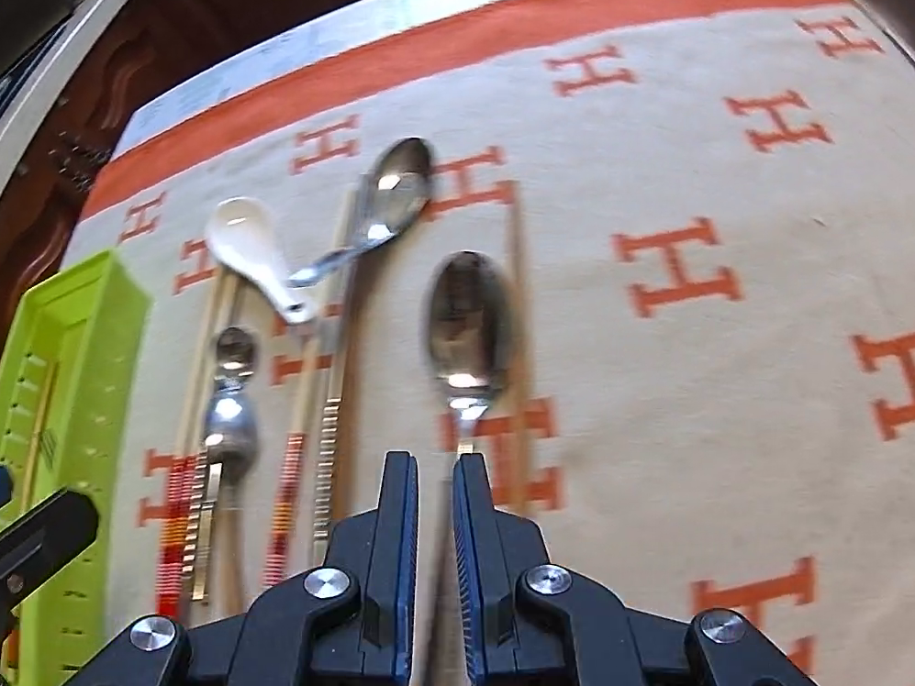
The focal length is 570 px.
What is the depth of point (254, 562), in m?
0.232
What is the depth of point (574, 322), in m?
0.233
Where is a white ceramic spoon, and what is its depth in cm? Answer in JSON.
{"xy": [239, 233], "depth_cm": 32.4}
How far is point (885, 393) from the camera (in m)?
0.166
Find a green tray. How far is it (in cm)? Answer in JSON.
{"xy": [45, 378], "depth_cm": 35.3}
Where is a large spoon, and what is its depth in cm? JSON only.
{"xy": [396, 187], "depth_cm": 30.2}
